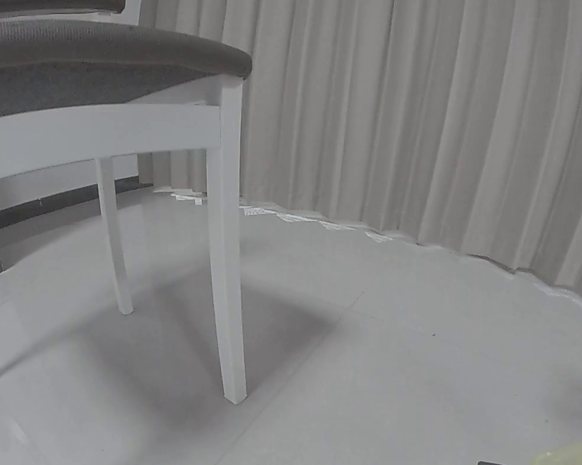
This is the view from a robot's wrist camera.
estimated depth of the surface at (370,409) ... 401 millimetres
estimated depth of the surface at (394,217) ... 1290 millimetres
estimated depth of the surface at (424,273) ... 934 millimetres
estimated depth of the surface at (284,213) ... 1524 millimetres
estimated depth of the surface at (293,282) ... 808 millimetres
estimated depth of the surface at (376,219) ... 1311 millimetres
